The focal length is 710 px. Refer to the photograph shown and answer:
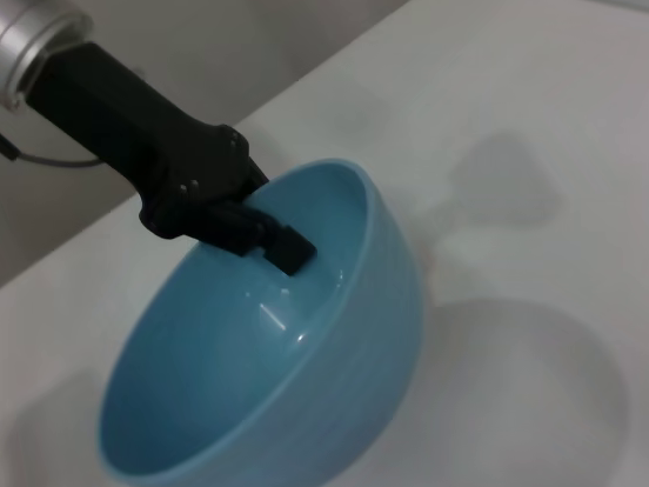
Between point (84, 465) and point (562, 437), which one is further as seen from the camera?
point (84, 465)

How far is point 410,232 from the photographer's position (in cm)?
44.7

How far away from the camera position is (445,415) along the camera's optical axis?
33.5 cm

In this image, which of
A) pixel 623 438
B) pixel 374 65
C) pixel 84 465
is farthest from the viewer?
pixel 374 65

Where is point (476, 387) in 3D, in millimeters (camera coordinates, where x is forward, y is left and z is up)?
(338, -72, -68)

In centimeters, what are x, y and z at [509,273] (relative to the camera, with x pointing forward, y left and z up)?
(38.2, -9.9, -1.6)

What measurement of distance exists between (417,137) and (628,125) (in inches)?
5.84

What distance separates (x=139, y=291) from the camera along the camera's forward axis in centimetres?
55.8

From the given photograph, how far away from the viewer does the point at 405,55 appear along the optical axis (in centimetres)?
62.8

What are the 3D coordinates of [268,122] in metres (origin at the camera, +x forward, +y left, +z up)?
(0.661, 0.052, 0.112)

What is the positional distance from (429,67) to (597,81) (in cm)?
15.7

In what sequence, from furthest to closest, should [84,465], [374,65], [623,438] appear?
[374,65] > [84,465] > [623,438]

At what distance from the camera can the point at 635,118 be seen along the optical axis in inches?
16.85

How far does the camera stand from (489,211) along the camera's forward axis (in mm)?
428

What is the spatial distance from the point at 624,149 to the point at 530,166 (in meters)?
0.05

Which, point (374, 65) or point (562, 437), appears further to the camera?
point (374, 65)

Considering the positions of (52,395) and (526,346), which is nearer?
(526,346)

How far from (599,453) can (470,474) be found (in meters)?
0.05

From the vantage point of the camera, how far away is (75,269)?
63.4cm

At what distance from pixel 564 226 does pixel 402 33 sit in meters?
0.33

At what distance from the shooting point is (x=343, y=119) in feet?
1.97

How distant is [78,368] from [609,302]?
370mm

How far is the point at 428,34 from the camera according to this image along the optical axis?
63.5 centimetres
